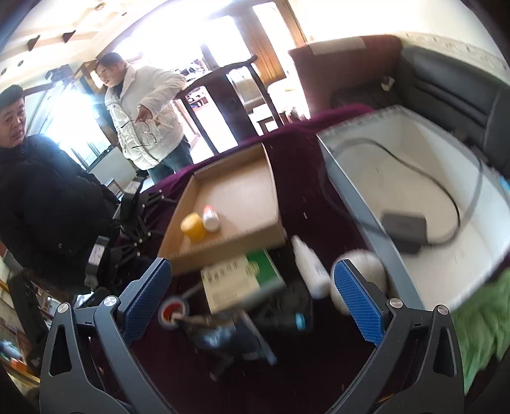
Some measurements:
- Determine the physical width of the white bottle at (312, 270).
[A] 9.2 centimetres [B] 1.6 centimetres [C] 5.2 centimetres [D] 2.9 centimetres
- D
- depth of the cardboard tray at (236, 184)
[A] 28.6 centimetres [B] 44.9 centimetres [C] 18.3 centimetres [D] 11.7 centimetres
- B
